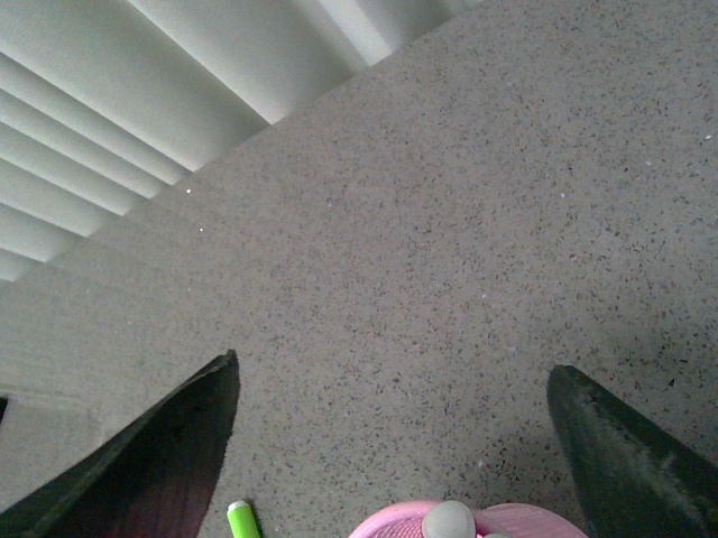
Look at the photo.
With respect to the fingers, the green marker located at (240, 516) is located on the left.
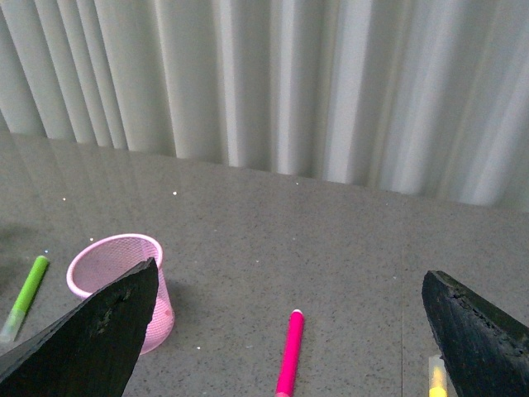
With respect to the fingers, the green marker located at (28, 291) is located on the left.
